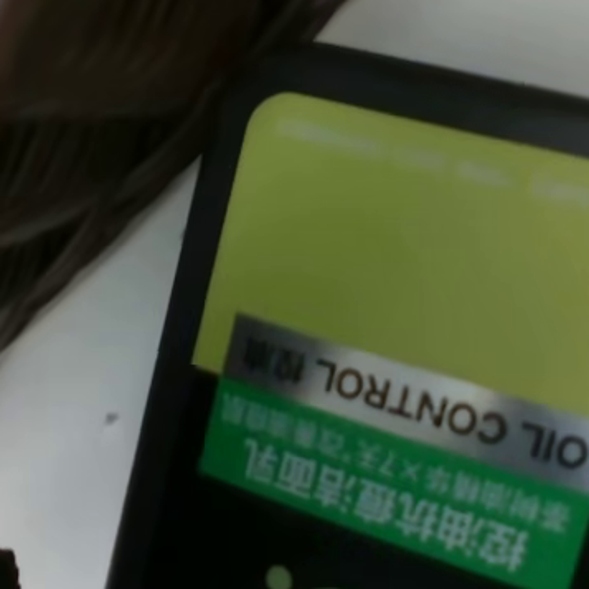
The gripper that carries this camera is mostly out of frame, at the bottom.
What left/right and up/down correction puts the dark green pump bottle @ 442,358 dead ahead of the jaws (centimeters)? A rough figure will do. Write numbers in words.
one centimetre right, three centimetres up

